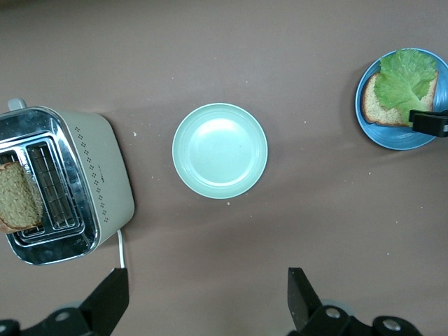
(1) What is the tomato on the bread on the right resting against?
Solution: No tomato is visible; it's a lettuce leaf.
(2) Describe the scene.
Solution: A toaster with a slice of bread in it sits on a plain surface, near an empty pale green plate and a blue plate holding bread topped with lettuce. Black robot gripper parts reach in from the bottom and right edges.
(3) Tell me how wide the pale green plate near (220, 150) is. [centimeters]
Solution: I'd put it at 20.1 cm.
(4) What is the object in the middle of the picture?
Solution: It is an empty round plate.
